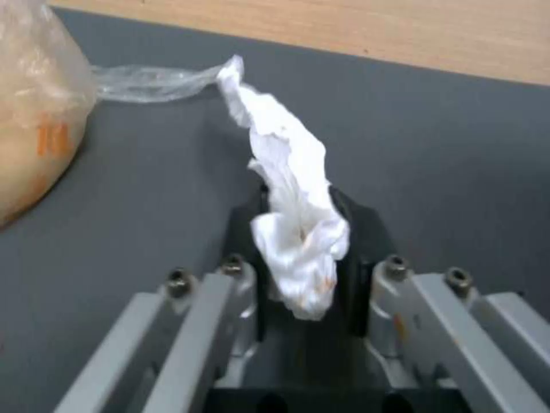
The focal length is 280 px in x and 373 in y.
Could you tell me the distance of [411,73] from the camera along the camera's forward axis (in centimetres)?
22.9

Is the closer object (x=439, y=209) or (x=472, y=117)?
(x=439, y=209)

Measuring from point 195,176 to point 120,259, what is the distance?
0.045 m

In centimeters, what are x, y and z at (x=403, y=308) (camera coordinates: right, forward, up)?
(3.5, 7.8, -2.1)

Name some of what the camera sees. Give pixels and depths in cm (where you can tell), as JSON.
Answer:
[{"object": "tissue", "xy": [294, 230]}, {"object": "bag", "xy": [35, 115], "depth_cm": 11.1}]

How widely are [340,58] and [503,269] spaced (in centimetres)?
15.6

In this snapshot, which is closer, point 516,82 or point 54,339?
point 54,339

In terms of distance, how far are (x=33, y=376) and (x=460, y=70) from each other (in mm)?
319

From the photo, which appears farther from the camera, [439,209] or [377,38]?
[377,38]

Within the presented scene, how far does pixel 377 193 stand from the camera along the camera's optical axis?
0.151m

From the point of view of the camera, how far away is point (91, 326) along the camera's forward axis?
98mm

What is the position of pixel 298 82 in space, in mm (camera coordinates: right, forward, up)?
(16, 197, 66)

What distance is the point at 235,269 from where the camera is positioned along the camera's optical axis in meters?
0.083

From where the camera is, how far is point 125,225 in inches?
4.75

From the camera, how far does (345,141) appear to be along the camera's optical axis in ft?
0.559

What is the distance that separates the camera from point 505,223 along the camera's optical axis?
152 mm

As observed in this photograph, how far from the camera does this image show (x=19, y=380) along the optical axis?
0.287 feet

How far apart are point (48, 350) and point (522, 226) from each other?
0.221 metres
